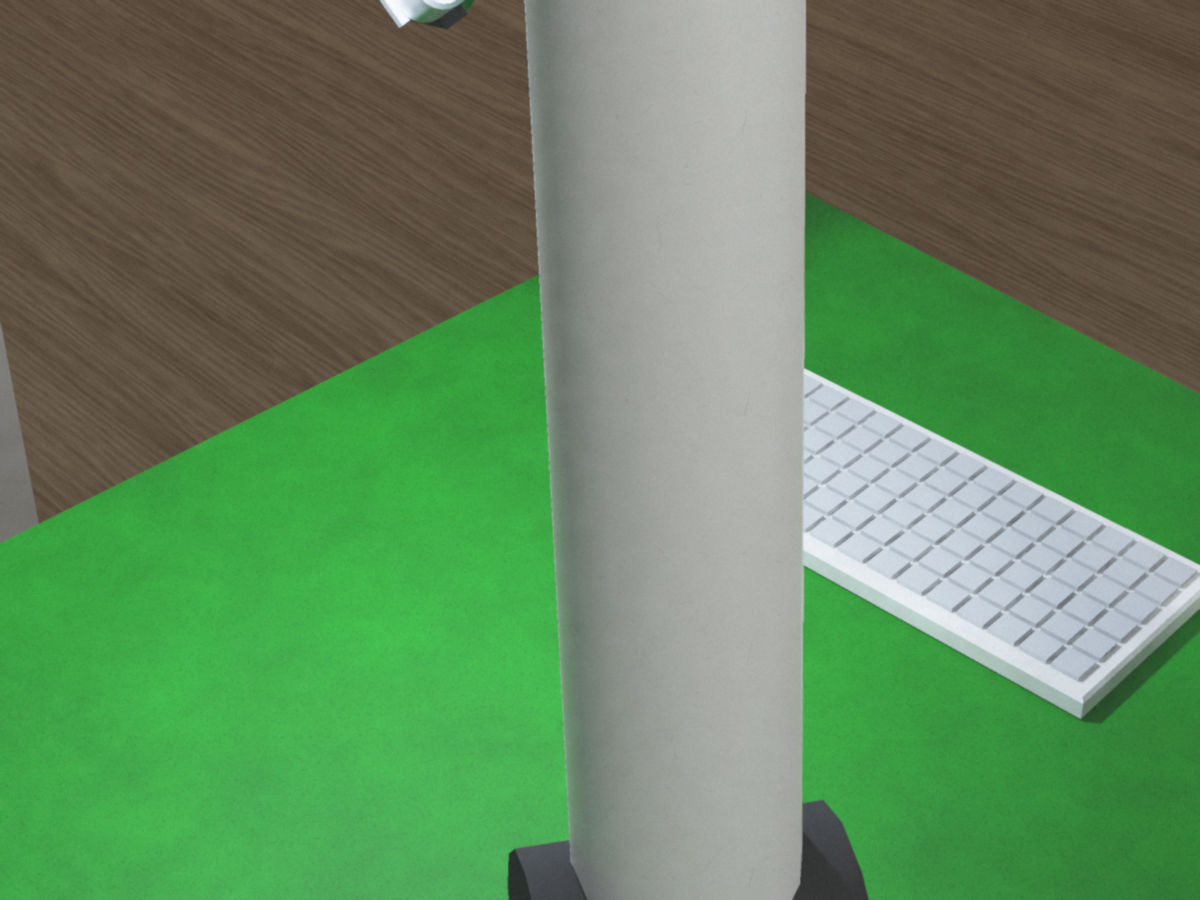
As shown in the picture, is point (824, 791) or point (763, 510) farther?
point (824, 791)

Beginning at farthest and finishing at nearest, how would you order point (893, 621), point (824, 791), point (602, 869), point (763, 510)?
1. point (893, 621)
2. point (824, 791)
3. point (602, 869)
4. point (763, 510)

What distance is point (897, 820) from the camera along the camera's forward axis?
1.079m

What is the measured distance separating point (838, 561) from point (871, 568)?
1.8cm

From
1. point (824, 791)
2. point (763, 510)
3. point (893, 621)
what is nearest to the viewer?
point (763, 510)

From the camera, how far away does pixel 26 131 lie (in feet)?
11.504

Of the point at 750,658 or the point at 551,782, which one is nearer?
the point at 750,658

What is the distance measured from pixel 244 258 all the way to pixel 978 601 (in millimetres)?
2183

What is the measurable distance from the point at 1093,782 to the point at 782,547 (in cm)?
47.0

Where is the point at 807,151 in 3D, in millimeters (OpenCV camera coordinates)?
(311, -447, 3456)

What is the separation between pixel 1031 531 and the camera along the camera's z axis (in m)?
1.222

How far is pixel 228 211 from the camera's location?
10.894 feet

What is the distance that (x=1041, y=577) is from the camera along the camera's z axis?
1.195 meters

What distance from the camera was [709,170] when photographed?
0.615m

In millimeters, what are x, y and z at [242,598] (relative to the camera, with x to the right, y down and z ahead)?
(-187, 78, 1206)

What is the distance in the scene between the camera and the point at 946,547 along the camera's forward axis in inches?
47.72

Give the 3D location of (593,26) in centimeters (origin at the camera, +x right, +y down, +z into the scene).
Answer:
(-0.2, -11.0, 60.1)

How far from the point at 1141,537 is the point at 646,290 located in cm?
65.9

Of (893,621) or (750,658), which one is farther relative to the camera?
(893,621)

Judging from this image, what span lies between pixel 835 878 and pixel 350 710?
43.2 cm

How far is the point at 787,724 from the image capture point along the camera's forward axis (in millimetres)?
716

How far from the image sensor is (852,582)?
1.203 meters

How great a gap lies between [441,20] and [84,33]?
2.846 metres
